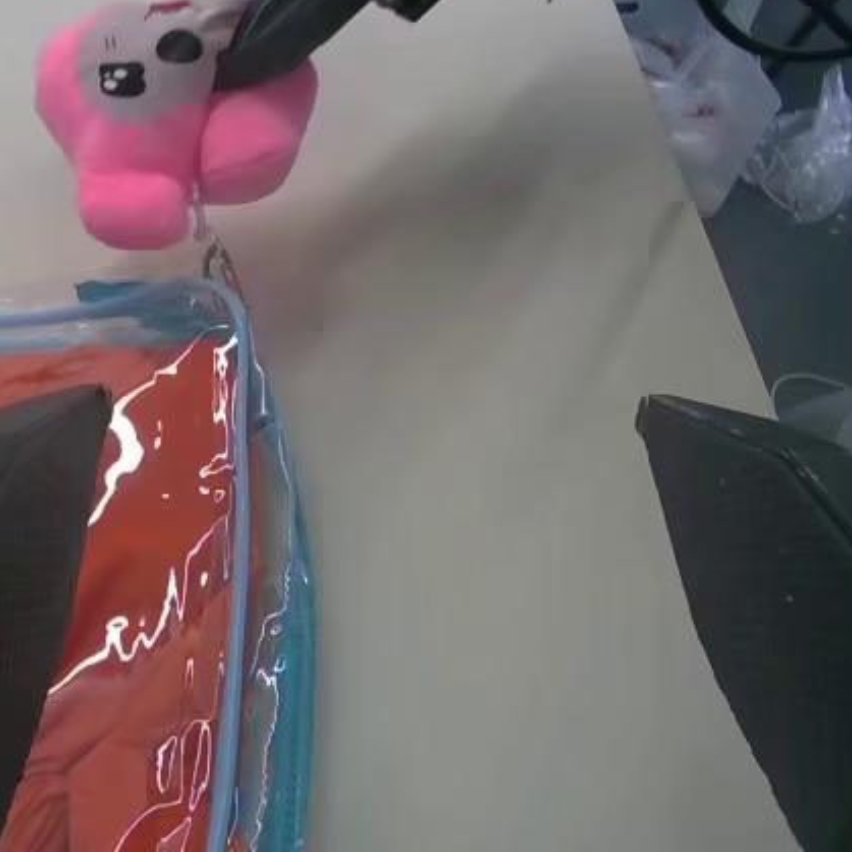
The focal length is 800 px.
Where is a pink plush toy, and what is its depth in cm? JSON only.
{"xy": [157, 145], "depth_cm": 23.3}
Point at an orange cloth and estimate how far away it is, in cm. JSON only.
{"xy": [123, 759], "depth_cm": 18.2}
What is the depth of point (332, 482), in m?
0.245
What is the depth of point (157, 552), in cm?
21.5
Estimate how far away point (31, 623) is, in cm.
7.3
